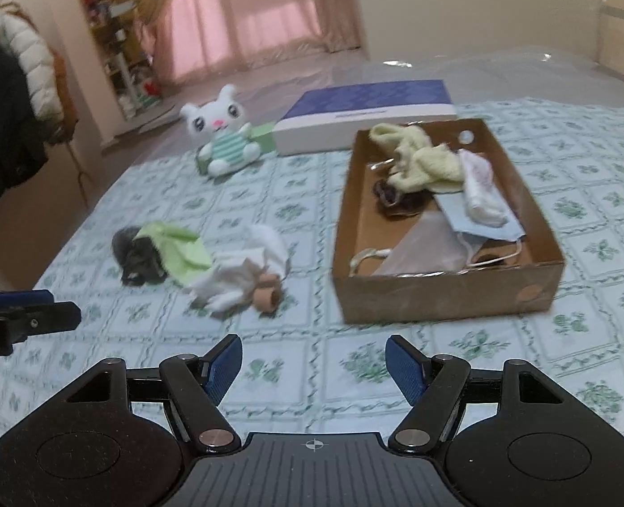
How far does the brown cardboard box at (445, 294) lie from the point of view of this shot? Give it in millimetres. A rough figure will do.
276

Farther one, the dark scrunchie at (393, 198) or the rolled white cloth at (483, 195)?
dark scrunchie

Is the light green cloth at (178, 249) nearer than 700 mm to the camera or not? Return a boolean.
true

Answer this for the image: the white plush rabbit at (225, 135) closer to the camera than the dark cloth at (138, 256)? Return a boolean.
false

